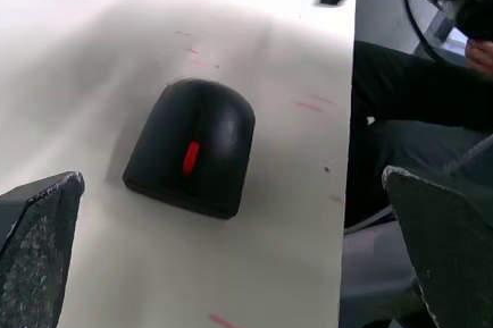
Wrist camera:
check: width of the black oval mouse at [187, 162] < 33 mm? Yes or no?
No.
